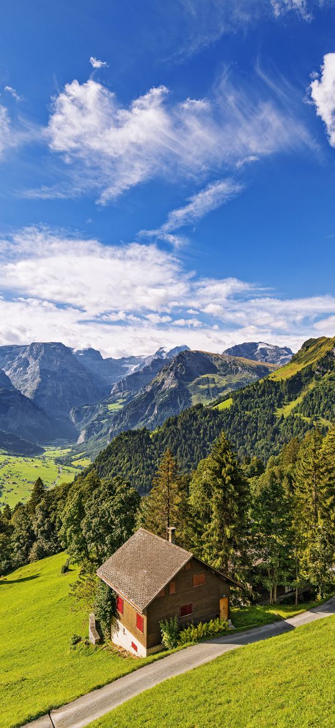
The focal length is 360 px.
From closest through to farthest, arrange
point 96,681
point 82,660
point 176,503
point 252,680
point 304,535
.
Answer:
point 252,680
point 96,681
point 82,660
point 304,535
point 176,503

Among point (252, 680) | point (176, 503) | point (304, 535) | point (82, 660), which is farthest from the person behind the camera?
point (176, 503)

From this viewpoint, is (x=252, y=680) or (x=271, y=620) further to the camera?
(x=271, y=620)

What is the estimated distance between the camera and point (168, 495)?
163 feet

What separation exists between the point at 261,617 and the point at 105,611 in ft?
53.3

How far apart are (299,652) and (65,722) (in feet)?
53.9

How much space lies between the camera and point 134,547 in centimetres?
3950

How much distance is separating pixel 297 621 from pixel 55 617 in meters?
30.1

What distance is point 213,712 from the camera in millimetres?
20188

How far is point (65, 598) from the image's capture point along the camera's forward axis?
51.9 meters

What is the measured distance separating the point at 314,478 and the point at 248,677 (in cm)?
2342

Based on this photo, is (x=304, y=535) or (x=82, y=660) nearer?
(x=82, y=660)

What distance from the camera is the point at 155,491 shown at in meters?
50.2

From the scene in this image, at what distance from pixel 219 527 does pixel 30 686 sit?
21.5m

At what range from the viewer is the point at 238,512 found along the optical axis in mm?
38969

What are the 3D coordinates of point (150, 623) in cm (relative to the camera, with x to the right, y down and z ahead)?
(-150, 2306, 3192)

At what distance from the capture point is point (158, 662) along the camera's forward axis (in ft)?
96.4

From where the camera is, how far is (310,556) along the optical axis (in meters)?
40.2

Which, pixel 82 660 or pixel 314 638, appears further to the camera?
pixel 82 660

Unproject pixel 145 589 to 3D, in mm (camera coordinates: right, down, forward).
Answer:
(-1987, 20493, 32688)

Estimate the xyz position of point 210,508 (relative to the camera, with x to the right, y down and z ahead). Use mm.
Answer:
(5040, 16875, 42062)

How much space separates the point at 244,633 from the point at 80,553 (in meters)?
34.7

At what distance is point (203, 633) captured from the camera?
1286 inches
